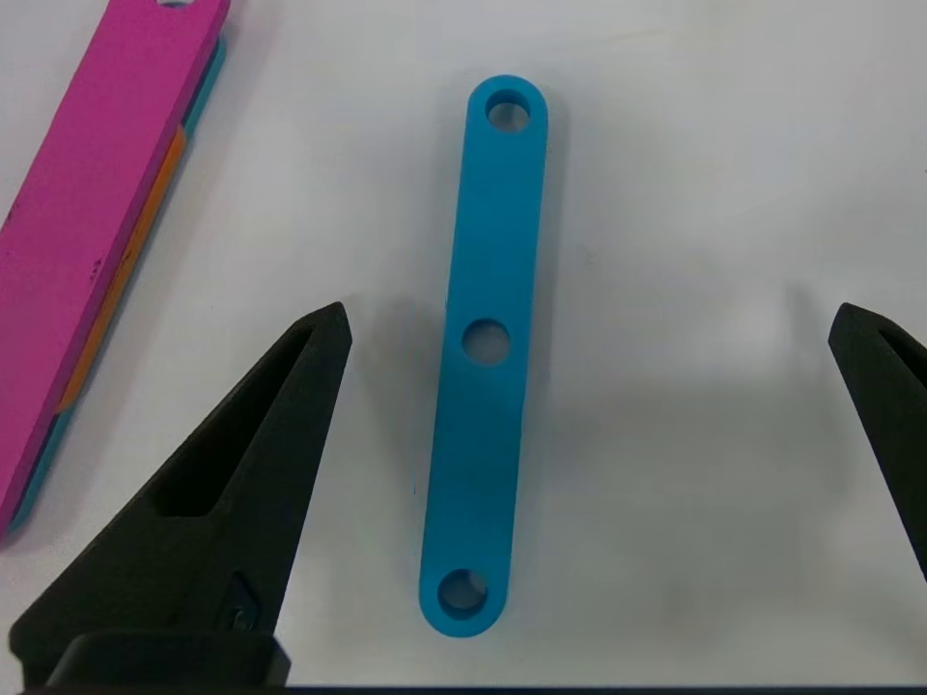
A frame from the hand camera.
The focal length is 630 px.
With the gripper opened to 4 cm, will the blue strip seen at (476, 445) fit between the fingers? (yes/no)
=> Yes.
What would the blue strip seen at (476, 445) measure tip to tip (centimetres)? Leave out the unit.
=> 11.9
